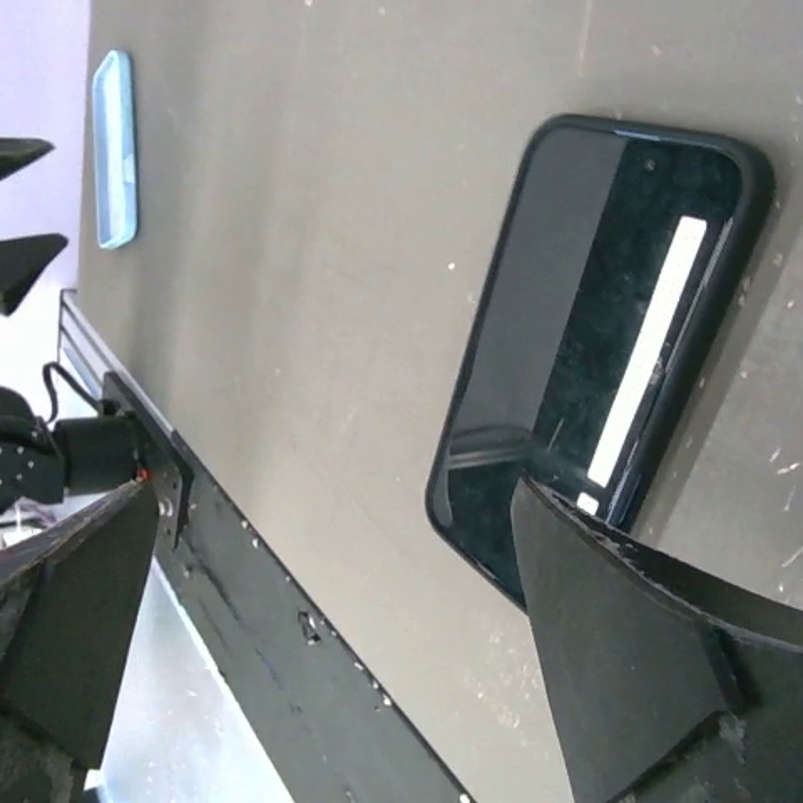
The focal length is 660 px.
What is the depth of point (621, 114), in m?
0.190
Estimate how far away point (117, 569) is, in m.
0.122
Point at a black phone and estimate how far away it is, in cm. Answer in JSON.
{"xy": [631, 226], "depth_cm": 17.8}
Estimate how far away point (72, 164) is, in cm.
69.4
